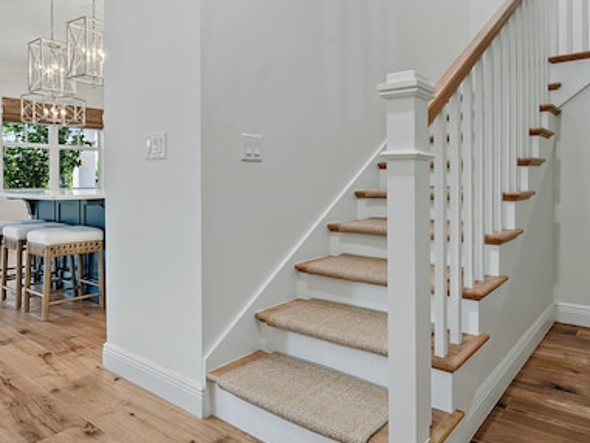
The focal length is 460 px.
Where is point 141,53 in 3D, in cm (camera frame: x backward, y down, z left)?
(-218, -77, 68)

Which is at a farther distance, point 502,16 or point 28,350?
point 28,350

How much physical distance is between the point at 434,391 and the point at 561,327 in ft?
5.47

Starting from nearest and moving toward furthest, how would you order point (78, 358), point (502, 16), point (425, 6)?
point (502, 16) → point (78, 358) → point (425, 6)

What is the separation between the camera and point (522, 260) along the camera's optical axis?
222cm

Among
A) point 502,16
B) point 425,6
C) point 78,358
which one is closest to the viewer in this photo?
point 502,16

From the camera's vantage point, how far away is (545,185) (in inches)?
101

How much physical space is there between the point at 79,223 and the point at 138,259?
2.24 meters

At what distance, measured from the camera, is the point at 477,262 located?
1.77 m

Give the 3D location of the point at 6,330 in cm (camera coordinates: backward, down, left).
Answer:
(-326, 66, 175)

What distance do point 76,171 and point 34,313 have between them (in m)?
5.28

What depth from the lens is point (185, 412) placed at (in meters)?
2.08

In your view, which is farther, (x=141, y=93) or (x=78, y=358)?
(x=78, y=358)

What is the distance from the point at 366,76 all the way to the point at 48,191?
3.11 metres

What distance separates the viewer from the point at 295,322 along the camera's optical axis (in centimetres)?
206

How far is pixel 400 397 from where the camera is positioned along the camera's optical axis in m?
1.38

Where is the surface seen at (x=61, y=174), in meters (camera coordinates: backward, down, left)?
(-8.11, -0.80, 3.69)

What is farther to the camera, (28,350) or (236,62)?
(28,350)

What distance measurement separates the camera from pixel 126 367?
2.42m

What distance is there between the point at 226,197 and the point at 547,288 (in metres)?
2.02

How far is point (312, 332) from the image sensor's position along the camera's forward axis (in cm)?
198

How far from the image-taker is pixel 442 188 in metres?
1.46

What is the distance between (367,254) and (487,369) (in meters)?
0.84
